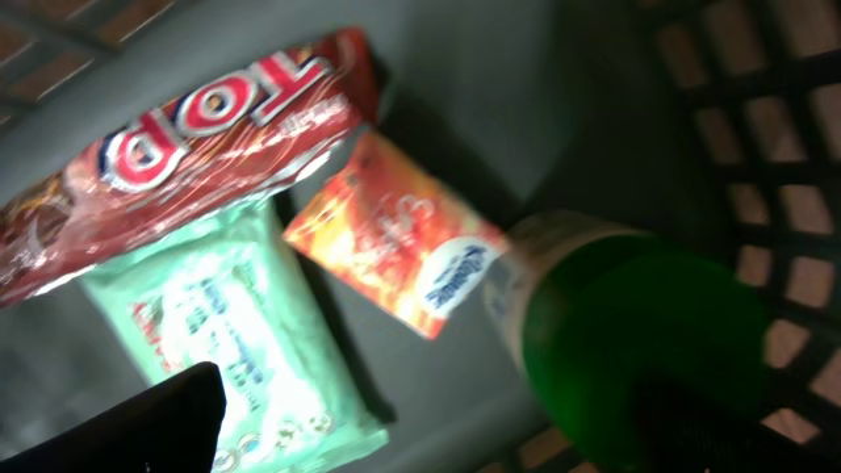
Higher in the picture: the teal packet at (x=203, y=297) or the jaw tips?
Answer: The teal packet at (x=203, y=297).
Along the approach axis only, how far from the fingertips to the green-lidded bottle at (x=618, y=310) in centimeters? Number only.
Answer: 2.5
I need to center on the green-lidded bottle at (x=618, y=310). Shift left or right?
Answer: right
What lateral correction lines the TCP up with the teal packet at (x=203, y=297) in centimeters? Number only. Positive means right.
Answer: -8.8
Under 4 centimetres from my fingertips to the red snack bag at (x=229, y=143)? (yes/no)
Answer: No.
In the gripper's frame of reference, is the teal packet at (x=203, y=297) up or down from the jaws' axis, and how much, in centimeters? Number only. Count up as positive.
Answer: -2.5
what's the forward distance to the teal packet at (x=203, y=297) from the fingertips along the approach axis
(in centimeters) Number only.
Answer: 7.2
